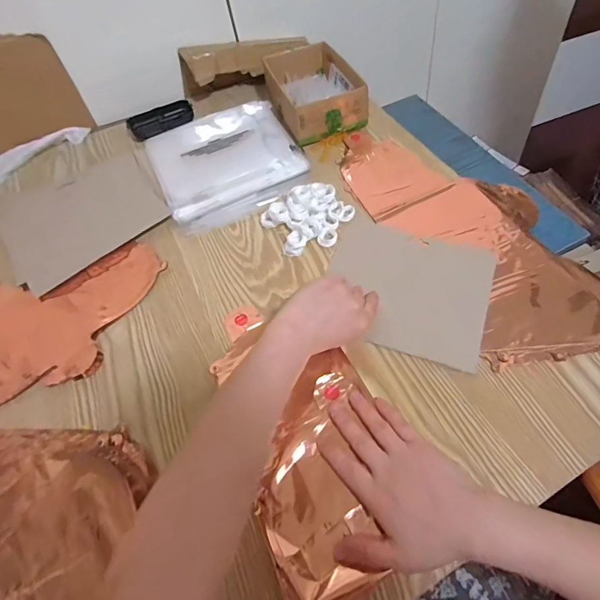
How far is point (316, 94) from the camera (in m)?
0.682
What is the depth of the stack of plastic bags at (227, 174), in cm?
65.2
